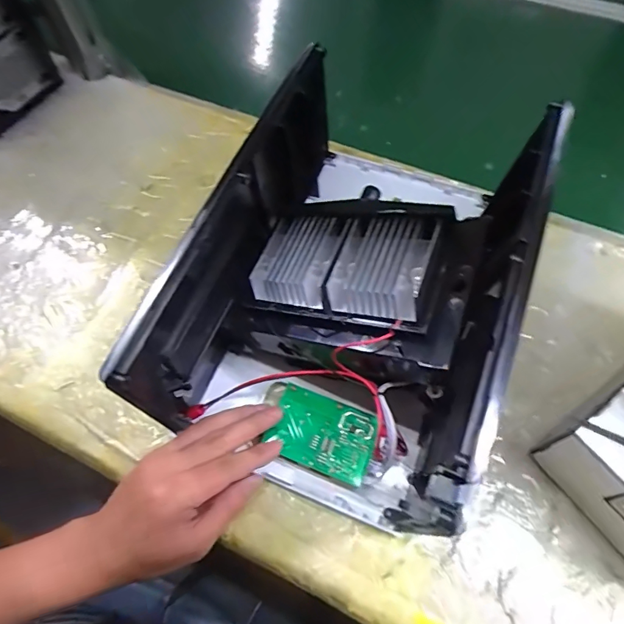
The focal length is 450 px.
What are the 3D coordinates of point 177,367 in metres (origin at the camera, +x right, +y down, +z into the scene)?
(-0.102, 0.042, 0.340)

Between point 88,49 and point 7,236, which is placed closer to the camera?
point 7,236

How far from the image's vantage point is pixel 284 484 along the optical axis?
347 mm

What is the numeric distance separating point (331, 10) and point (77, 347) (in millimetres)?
899

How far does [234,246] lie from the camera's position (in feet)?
1.188

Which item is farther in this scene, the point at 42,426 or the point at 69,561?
the point at 42,426

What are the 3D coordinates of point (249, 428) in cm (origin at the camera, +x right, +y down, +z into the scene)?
(-4.7, 8.8, 33.8)

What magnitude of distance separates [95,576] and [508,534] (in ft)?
0.977

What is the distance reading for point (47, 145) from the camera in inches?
21.15

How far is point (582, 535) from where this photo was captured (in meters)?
0.339

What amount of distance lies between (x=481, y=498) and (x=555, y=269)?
0.233 m

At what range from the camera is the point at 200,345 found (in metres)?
0.359

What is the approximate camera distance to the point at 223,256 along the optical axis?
0.352 m

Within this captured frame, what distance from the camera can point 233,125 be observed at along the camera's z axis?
54.5 centimetres

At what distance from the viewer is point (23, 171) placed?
52.4 centimetres

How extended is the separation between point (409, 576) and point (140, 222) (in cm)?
41.1

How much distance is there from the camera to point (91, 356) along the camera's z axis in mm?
404

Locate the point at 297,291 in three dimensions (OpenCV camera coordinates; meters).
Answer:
(-0.011, -0.016, 0.340)

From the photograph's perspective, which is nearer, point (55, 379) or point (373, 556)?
point (373, 556)

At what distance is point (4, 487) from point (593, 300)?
969 mm

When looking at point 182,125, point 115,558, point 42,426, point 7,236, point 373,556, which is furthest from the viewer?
point 182,125

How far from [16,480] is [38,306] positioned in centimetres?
57.6

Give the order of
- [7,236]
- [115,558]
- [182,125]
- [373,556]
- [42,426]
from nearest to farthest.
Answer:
1. [115,558]
2. [373,556]
3. [42,426]
4. [7,236]
5. [182,125]
